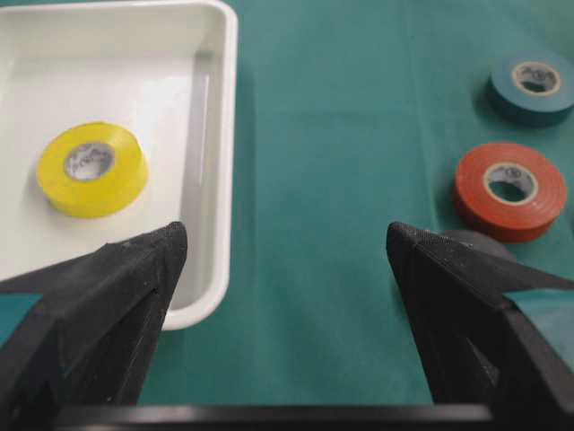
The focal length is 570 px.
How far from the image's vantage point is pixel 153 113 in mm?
463

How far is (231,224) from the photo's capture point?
1.325ft

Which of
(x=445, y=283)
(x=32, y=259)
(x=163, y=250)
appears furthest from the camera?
(x=32, y=259)

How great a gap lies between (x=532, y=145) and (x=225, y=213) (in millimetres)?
245

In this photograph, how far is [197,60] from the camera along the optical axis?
0.496 m

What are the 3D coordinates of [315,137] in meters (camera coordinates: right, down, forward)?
(0.029, -0.057, 0.445)

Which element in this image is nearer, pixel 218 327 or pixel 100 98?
pixel 218 327

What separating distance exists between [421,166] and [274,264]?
13.6 centimetres

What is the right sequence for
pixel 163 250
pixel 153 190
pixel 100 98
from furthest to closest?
pixel 100 98 > pixel 153 190 > pixel 163 250

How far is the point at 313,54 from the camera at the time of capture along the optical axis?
1.635 ft

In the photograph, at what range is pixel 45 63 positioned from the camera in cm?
49.8

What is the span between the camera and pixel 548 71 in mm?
454

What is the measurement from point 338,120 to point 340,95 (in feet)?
0.092

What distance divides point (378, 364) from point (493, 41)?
1.031 ft

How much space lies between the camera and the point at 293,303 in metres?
0.369

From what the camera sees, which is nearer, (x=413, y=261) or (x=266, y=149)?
(x=413, y=261)

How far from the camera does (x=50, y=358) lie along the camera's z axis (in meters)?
0.089

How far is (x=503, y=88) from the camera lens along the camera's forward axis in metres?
0.444

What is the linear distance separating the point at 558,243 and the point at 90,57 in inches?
15.94

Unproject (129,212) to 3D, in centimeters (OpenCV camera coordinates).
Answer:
(-10.7, 0.1, 40.9)

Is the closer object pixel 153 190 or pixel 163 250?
pixel 163 250

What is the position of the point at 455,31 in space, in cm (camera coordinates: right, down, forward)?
(15.8, -16.0, 50.9)

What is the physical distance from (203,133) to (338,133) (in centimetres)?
10.6
